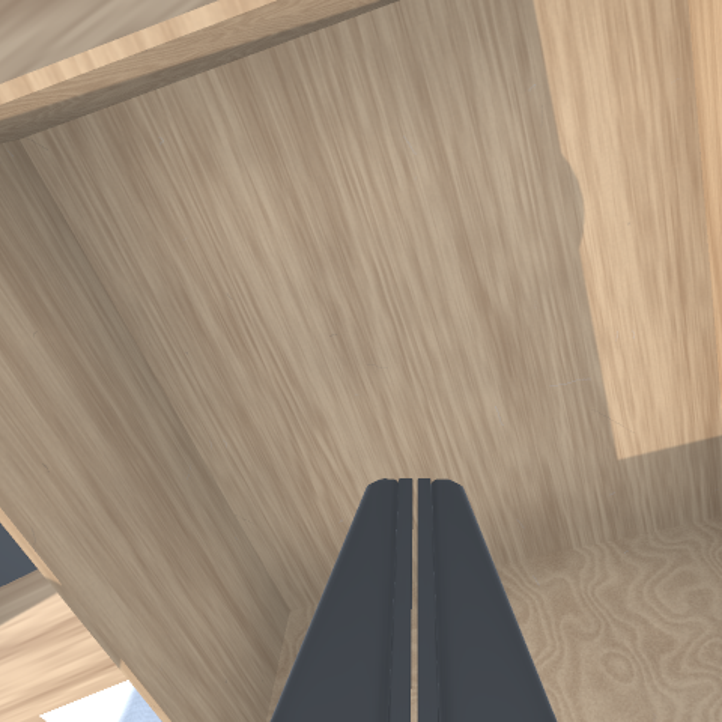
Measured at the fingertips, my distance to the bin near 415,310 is 7.6 cm.
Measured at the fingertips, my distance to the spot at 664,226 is 10.0 cm.
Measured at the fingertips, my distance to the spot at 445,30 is 9.9 cm.
